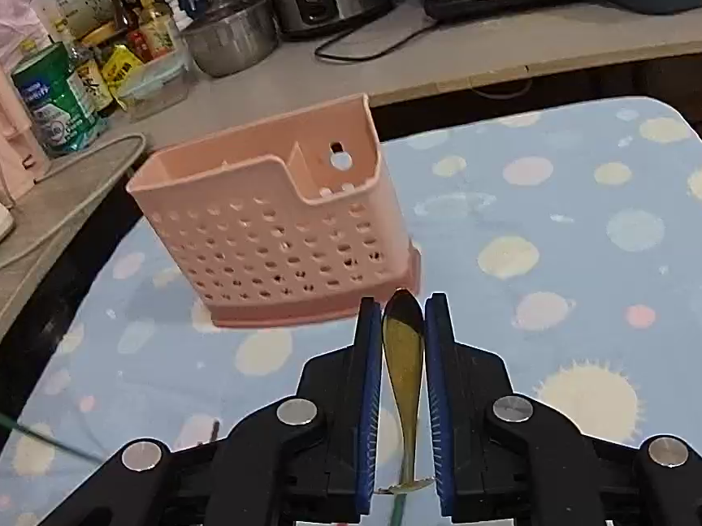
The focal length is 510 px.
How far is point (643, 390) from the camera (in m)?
0.25
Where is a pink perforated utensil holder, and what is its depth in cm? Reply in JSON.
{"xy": [280, 217], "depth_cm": 32.7}
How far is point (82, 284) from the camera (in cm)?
65.0
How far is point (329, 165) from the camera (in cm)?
37.1
